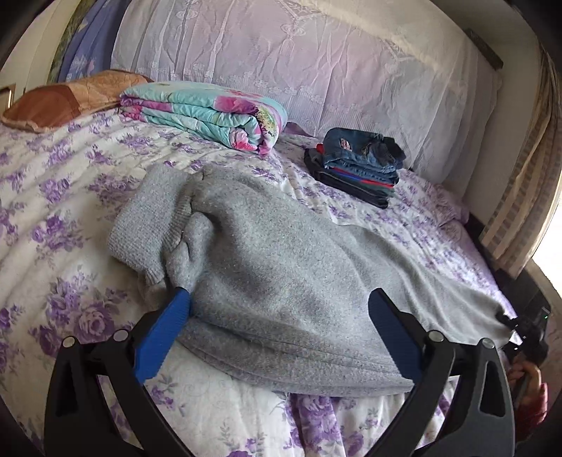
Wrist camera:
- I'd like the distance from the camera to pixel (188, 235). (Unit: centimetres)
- 11.1 centimetres
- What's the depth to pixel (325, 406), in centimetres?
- 10.2 centimetres
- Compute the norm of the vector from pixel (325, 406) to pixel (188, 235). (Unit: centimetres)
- 13.6 centimetres
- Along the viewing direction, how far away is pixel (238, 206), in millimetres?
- 129 millimetres
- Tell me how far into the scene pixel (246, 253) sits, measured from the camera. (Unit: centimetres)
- 12.0 centimetres
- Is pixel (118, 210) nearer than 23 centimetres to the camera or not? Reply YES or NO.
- YES
